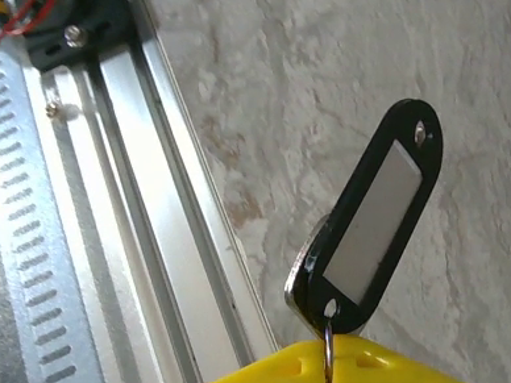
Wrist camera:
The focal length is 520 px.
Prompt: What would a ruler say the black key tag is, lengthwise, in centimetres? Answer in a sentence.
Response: My estimate is 5.1 cm.

